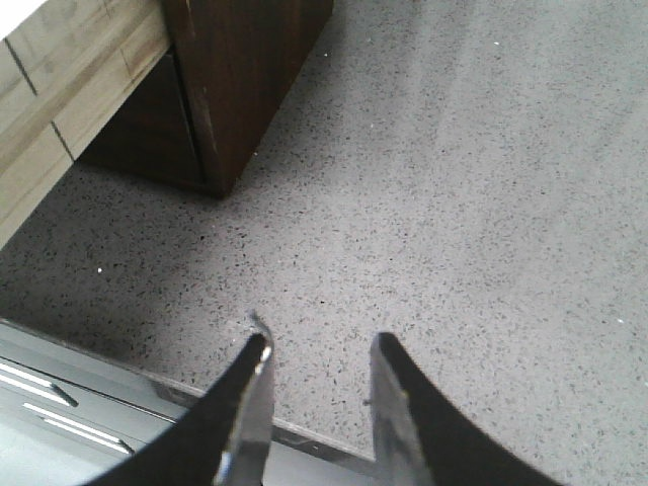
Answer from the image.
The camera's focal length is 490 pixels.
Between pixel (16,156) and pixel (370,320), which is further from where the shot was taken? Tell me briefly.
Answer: Between pixel (370,320) and pixel (16,156), the object deeper in the scene is pixel (370,320).
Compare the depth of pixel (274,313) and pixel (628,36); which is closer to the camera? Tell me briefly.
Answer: Comparing pixel (274,313) and pixel (628,36), the smaller distance from the camera belongs to pixel (274,313).
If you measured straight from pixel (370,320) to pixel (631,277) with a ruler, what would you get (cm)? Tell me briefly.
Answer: The straight-line distance between pixel (370,320) and pixel (631,277) is 17.2 centimetres.
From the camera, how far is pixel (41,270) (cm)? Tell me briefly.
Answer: The z-distance from the camera to pixel (41,270) is 30.9 centimetres.
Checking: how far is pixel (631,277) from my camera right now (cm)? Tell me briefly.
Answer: The distance from the camera to pixel (631,277) is 32.0 centimetres.
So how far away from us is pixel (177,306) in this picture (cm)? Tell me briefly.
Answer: The range from the camera to pixel (177,306) is 29.8 centimetres.
